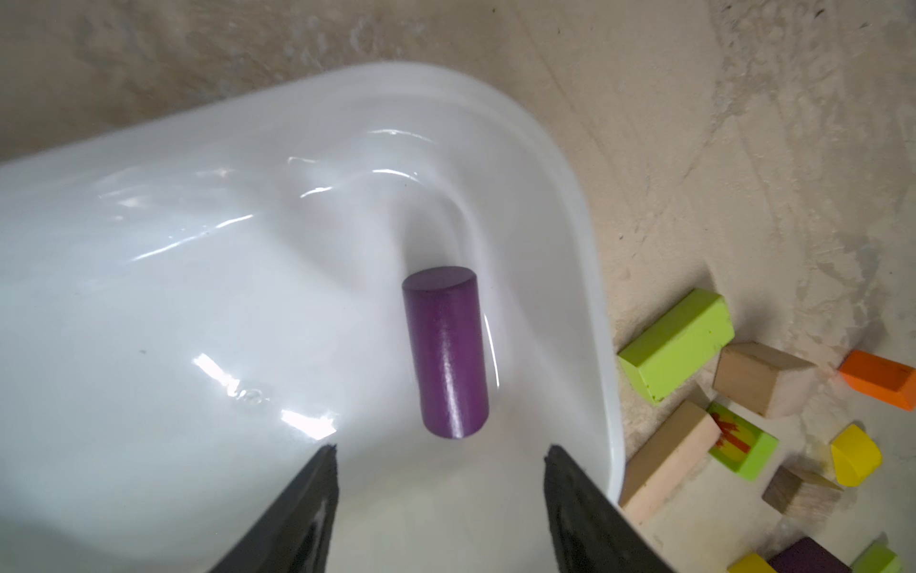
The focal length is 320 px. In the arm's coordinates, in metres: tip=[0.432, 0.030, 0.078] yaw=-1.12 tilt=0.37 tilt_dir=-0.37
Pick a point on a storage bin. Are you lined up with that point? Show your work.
Storage bin: at (199, 298)
Where the gripper would land: (420, 396)
Offset right in the picture ≈ -0.079 m
Offset up in the picture ≈ 0.037 m
Picture right, in the arm's axes = (cos(yaw), sin(yaw)) = (cos(-1.12), sin(-1.12)) = (0.436, -0.900)
Picture up, in the arm's axes = (-sin(yaw), cos(yaw)) = (0.900, 0.436)
Move = offset right * picture right + offset up * picture up = -0.079 * (0.436, -0.900) + 0.037 * (0.900, 0.436) = (-0.001, 0.087) m
Goal = tip + move = (0.432, 0.030) + (-0.001, 0.087) = (0.431, 0.117) m
Length of the move = sqrt((-0.001)^2 + 0.087^2) = 0.087 m
Lined up (within 0.02 m)? 0.087 >= 0.02, so no
